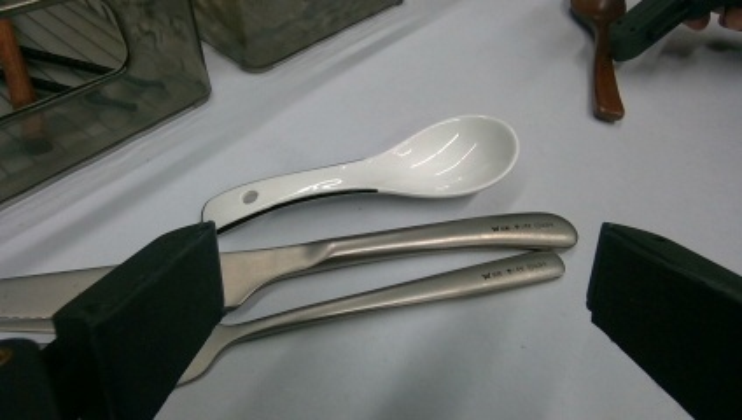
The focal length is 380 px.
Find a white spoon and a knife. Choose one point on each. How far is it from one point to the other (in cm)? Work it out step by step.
White spoon: pixel (420, 161), depth ~ 16.9 cm
Knife: pixel (420, 240), depth ~ 14.9 cm
Difference in the image plane ~ 3.3 cm
Depth difference = 16.9 - 14.9 = 2.0 cm
Total distance = sqrt(difference in the image plane**2 + depth difference**2) = sqrt(3.3**2 + 2.0**2) = 3.9 cm
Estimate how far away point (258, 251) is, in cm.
14.0
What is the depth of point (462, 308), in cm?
13.9
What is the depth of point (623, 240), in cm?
7.7
